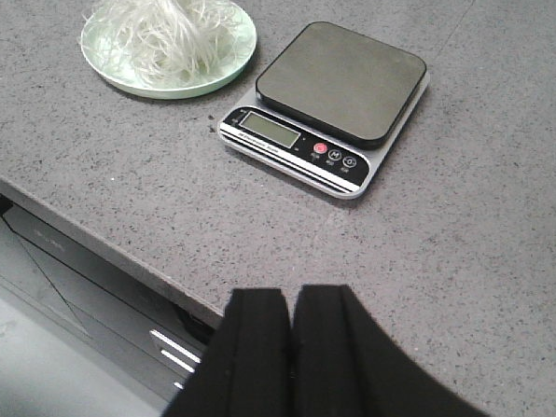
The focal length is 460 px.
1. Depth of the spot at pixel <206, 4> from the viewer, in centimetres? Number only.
46.9
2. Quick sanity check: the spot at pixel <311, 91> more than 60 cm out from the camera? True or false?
false
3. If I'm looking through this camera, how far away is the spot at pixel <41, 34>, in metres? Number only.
0.510
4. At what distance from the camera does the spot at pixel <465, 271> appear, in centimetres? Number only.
37.3
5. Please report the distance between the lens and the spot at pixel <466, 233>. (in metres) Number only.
0.395
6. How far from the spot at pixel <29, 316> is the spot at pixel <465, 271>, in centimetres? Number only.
111.6
